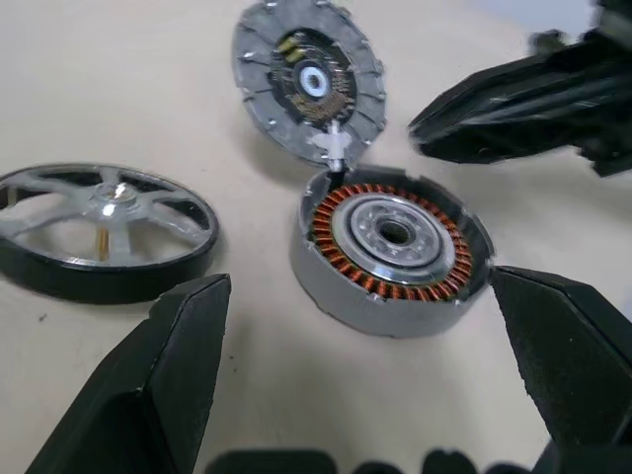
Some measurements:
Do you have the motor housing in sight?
Yes
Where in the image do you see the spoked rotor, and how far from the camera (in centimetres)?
<106, 228>, 14.4 cm
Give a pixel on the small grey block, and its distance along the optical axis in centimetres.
The camera can't see the small grey block from here.
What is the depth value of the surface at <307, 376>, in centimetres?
I'd say 14.4 cm.
